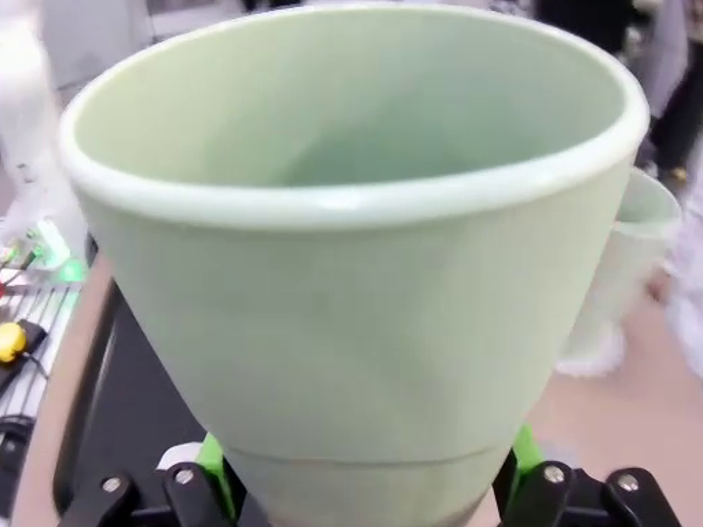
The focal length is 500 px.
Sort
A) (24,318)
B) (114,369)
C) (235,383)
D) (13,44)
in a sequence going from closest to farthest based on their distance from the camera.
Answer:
(235,383) < (114,369) < (13,44) < (24,318)

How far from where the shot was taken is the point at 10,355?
0.58 m

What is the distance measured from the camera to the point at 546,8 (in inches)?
70.83

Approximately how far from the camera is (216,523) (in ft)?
0.27

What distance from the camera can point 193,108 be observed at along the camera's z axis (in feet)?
0.31

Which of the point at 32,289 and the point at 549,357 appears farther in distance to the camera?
the point at 32,289

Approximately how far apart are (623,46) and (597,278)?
78.85 inches

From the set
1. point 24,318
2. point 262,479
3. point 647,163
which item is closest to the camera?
point 262,479

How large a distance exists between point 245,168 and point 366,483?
7.1 centimetres

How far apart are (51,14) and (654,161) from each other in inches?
173.06

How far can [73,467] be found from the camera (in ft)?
1.10

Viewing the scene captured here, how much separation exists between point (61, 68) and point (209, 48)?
4.56 m

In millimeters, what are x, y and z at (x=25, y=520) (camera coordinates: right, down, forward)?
(-260, 204, 298)

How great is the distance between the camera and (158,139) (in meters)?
0.09

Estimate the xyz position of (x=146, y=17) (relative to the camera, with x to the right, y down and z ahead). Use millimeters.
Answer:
(-1673, -1999, 3478)

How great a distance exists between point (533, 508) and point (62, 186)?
2.594ft

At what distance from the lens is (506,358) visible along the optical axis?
0.207 feet

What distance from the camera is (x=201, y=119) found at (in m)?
0.10

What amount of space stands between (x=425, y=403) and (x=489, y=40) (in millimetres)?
71

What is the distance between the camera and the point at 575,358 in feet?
1.30

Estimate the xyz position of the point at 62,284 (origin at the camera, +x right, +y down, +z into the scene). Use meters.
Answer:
(-0.466, 0.033, 0.711)

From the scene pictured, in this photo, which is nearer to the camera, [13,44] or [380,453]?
[380,453]
